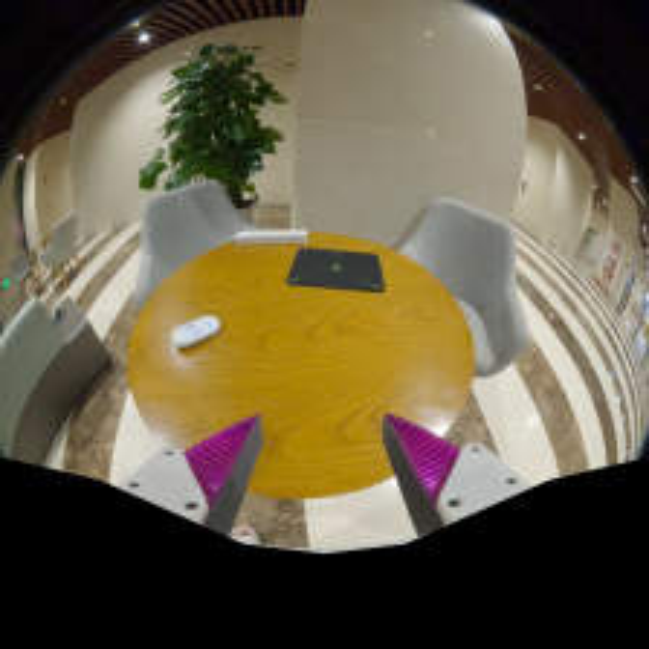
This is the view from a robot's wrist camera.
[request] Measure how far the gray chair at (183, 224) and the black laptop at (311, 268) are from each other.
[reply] approximately 0.917 m
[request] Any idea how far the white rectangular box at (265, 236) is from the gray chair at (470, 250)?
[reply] approximately 0.973 m
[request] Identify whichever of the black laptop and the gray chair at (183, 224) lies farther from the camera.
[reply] the gray chair
